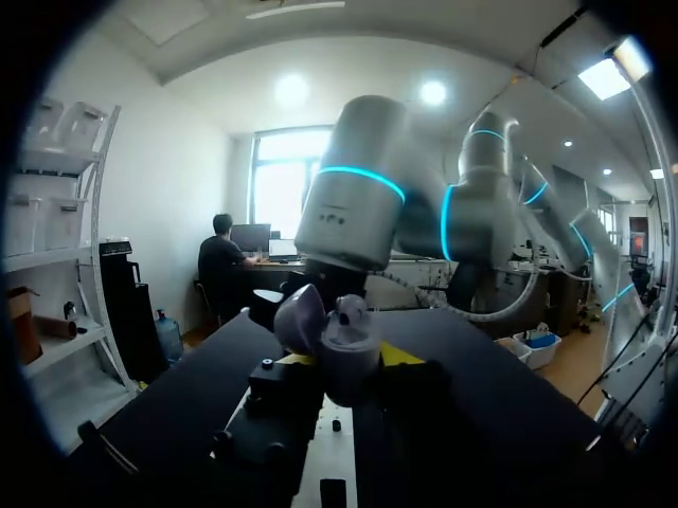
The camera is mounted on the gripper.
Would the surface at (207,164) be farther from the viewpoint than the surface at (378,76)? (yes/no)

Yes

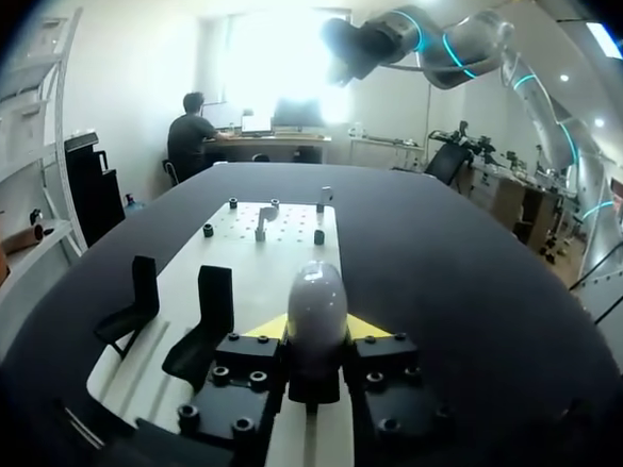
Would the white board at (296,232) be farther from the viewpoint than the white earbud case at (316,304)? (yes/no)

Yes

